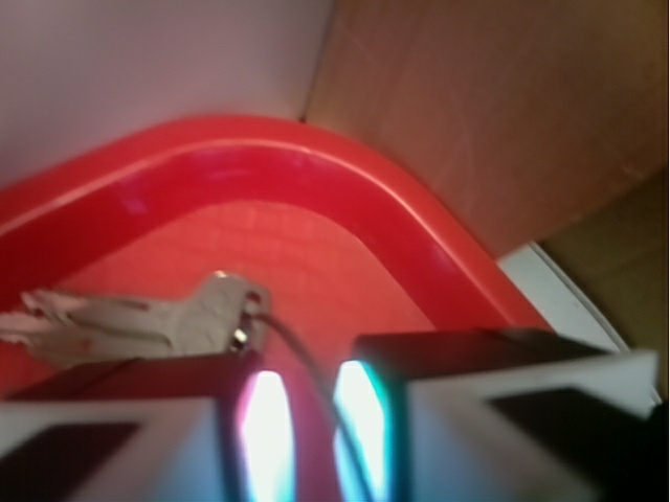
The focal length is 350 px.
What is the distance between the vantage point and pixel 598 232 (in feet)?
0.346

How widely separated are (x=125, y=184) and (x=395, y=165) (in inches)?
2.66

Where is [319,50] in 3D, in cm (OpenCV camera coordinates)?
(0.0, -5.8, 9.6)

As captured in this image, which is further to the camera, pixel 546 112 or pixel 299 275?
pixel 299 275

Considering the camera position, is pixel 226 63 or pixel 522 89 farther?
pixel 226 63

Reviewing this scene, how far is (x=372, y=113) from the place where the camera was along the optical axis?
94 mm

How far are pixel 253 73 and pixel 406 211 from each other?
5.5 cm

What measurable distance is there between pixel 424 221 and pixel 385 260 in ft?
0.054

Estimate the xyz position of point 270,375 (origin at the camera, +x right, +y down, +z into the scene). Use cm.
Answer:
(-1.1, 2.8, 8.0)

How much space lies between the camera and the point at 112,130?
0.251 ft

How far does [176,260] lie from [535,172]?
0.084 meters

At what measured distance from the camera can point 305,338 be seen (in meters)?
0.085

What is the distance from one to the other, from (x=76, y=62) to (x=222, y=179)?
4.0 cm

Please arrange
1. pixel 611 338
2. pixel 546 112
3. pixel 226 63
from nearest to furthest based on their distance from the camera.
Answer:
1. pixel 546 112
2. pixel 226 63
3. pixel 611 338

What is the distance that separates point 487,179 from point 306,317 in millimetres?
54

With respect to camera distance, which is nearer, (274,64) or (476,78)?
(476,78)

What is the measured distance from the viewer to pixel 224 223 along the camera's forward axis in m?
0.093

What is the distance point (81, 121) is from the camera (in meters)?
0.070

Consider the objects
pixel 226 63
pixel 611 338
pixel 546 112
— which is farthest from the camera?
pixel 611 338

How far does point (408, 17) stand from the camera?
71 millimetres

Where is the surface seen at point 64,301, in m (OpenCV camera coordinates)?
(-0.056, 0.010, 0.073)

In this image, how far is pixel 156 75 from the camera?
7.4cm

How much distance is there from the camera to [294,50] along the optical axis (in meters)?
0.092
